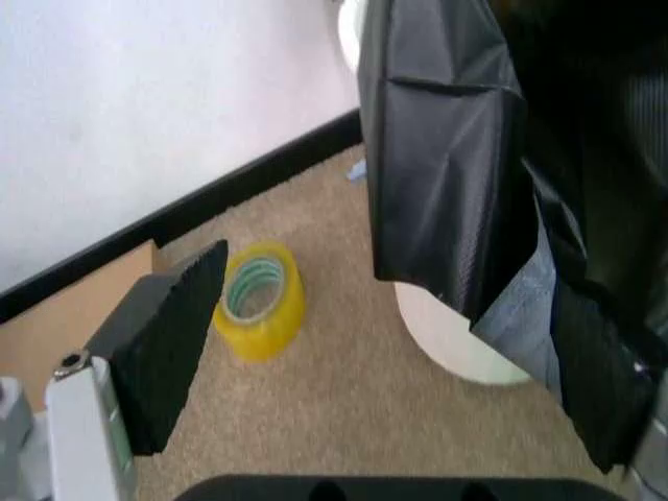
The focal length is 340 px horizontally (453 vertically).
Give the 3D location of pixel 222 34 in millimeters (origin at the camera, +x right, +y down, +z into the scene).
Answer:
(-154, -231, 465)

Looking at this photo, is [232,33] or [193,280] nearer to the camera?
[193,280]

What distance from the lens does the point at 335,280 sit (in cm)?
48.0

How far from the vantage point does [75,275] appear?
55.7 cm

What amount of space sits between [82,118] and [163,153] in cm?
10.4

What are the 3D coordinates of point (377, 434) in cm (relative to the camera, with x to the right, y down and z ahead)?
(4.7, 14.4, 36.2)

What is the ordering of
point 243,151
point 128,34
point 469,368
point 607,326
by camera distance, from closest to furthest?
point 607,326, point 469,368, point 128,34, point 243,151

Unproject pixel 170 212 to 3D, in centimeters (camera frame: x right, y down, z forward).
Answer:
(-27.6, -5.6, 57.0)

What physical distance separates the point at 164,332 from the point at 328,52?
0.514 meters

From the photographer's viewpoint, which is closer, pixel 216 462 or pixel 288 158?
pixel 216 462

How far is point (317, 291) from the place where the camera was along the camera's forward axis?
475mm

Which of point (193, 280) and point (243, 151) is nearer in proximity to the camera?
point (193, 280)

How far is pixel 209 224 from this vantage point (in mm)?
594

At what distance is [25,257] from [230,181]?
326mm

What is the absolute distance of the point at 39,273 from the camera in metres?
0.543

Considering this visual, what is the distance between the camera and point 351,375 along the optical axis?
0.403 meters

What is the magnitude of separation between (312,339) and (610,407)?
0.374m

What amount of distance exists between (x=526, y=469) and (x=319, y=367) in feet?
0.745

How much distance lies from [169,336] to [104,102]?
488 mm

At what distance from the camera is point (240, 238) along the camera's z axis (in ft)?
1.837

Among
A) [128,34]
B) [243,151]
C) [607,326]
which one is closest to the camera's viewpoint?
[607,326]

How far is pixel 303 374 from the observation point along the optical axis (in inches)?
16.33

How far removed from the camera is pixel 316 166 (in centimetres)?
61.6
